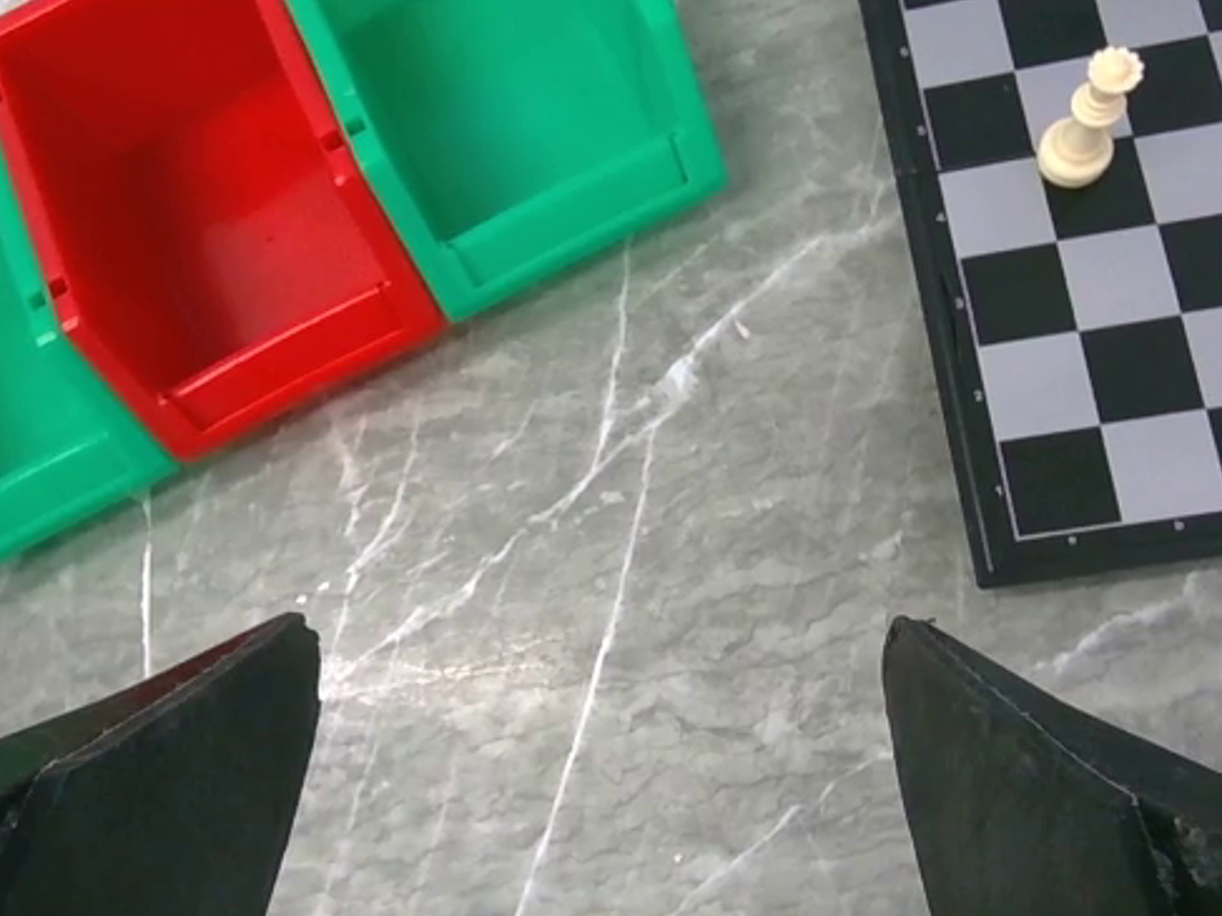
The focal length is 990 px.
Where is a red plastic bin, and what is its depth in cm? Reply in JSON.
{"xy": [227, 269], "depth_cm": 43.3}
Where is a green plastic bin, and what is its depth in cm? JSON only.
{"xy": [500, 58], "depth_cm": 43.5}
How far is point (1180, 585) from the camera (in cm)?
35.0
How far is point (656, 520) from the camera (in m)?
0.383
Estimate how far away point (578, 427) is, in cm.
39.5
